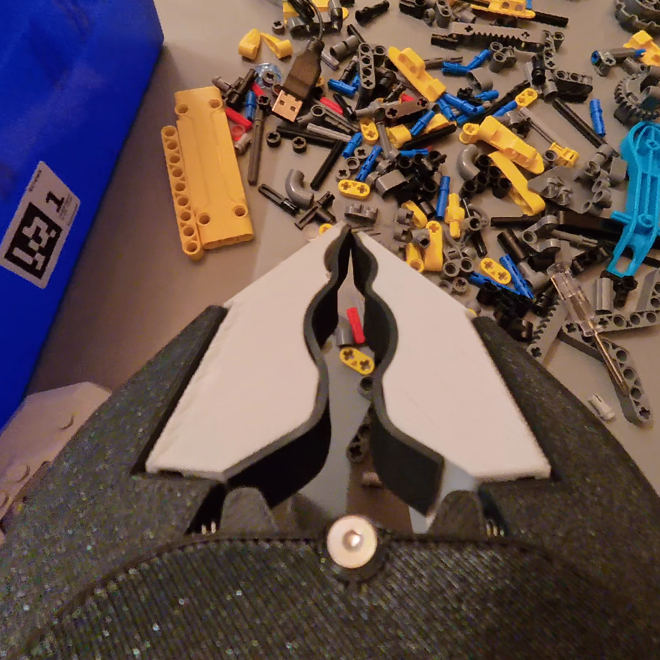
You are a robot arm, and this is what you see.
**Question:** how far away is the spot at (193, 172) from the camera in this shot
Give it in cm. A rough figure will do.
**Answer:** Around 19 cm.

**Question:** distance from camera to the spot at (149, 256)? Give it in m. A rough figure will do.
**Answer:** I'd say 0.19 m.

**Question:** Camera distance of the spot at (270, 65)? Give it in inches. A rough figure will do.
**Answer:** It's about 8 in away.

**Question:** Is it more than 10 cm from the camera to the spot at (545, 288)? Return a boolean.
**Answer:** true

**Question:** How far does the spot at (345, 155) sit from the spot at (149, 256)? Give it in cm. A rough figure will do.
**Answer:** The distance is about 10 cm.

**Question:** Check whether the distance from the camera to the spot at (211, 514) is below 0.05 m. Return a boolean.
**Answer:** false

